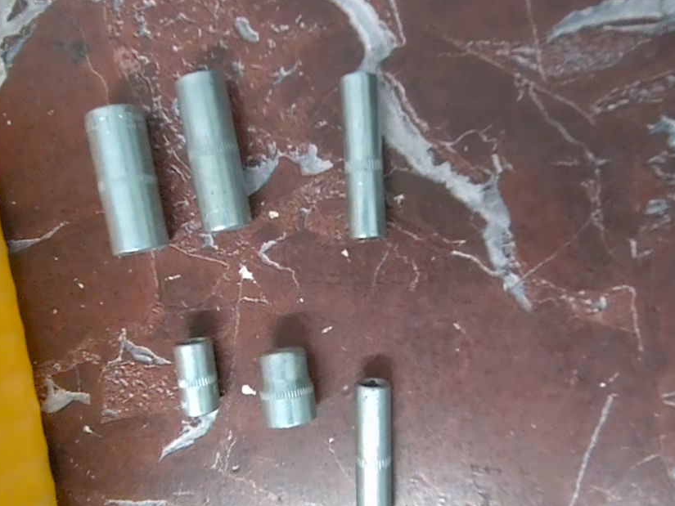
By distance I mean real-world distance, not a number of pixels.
The distance from pixel (1, 480) to pixel (528, 329) is 19.2cm.
The estimated depth of pixel (1, 480) from the camera is 19.2cm.
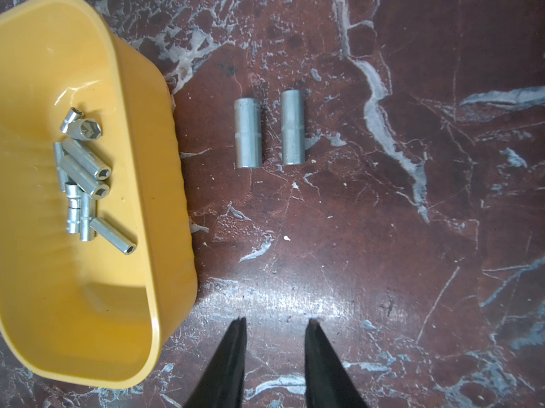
The distance from the yellow storage box @ (39, 300) to pixel (258, 333) is 20.2cm.
The estimated depth of pixel (192, 104) from the camera is 19.5cm.
